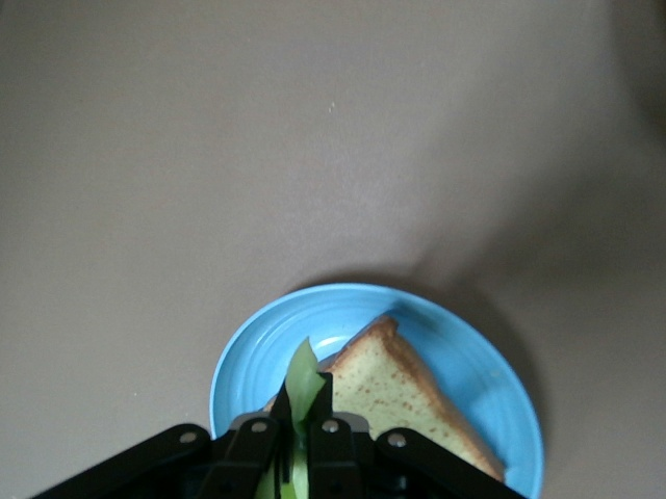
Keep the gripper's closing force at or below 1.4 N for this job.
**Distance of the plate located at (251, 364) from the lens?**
~26.1 cm

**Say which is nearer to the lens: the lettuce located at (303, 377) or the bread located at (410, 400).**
the lettuce

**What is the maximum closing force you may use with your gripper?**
The maximum closing force is 1.4 N.

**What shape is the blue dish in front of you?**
The blue dish is round.

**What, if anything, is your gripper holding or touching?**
My gripper is holding a green leafy piece that looks like lettuce.

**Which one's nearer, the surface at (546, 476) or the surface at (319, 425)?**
the surface at (319, 425)

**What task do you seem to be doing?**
Making a sandwich

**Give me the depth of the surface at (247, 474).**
~9.1 cm

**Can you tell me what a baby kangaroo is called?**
A joey

